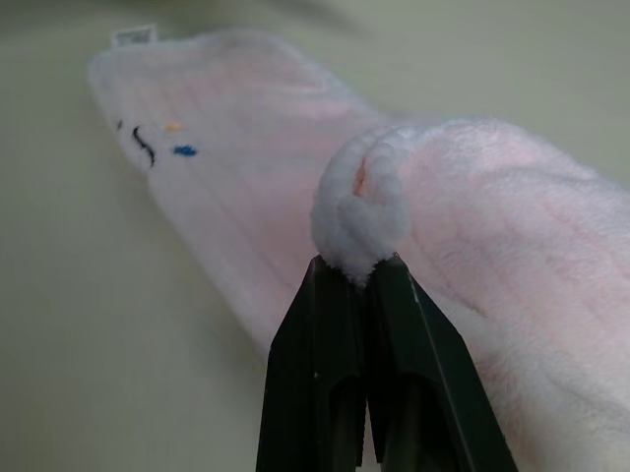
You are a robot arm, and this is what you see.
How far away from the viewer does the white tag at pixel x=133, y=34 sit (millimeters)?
That's 243mm.
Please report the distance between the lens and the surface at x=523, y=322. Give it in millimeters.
93mm.
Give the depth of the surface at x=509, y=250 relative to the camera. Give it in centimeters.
10.5cm from the camera.
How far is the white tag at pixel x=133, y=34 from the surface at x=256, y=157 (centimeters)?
Around 14.5cm.
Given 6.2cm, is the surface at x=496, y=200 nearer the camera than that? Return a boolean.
False
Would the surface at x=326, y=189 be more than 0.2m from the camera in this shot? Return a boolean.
False
